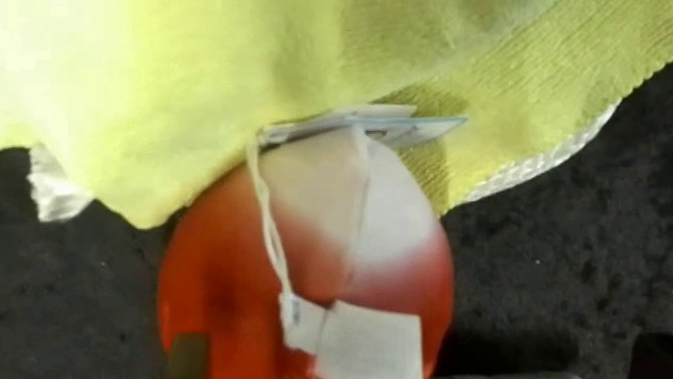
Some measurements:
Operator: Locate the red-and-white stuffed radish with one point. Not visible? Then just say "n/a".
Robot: x=305, y=290
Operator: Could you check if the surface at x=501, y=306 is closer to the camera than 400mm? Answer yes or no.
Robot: Yes
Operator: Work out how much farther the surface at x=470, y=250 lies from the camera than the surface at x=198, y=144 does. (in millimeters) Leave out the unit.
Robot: 99
